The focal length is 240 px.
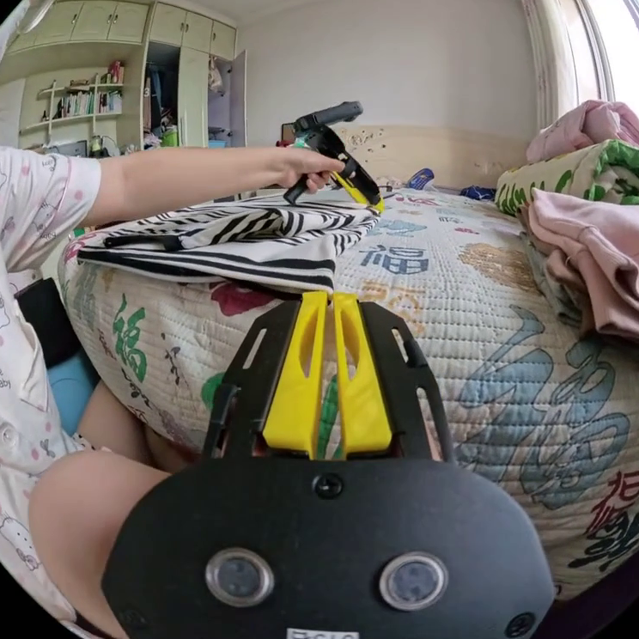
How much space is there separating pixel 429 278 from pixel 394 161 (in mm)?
2964

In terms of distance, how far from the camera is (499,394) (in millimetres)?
143

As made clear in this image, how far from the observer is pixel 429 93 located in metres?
1.902

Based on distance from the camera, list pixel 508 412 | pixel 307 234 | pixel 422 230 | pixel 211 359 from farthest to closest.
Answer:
pixel 422 230
pixel 307 234
pixel 211 359
pixel 508 412

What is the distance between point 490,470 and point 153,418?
1.936 ft

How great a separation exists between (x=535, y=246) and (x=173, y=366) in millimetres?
561

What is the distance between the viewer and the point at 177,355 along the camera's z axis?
0.848ft

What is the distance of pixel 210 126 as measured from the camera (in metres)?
2.861

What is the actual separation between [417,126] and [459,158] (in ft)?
2.084

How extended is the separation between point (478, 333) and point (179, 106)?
155.94 inches

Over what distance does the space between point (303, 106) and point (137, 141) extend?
88.11 inches

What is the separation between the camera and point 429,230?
475 millimetres

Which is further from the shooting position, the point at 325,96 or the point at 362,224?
the point at 325,96

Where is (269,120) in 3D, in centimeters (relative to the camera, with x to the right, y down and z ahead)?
(-77.5, -289.1, 278.0)

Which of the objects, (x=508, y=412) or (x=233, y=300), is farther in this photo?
(x=233, y=300)

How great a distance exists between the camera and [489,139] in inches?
74.21

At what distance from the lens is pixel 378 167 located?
2.541 m

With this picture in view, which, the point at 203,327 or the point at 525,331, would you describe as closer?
the point at 525,331

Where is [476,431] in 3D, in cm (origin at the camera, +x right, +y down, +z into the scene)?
(11.0, 8.2, 14.2)

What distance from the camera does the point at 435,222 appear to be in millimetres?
567

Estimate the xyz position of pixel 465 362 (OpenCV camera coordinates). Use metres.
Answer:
(0.108, 0.034, 0.161)

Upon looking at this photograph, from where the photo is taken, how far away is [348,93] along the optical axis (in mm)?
2254

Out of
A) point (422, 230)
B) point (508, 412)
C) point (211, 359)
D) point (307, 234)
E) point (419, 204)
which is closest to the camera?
point (508, 412)
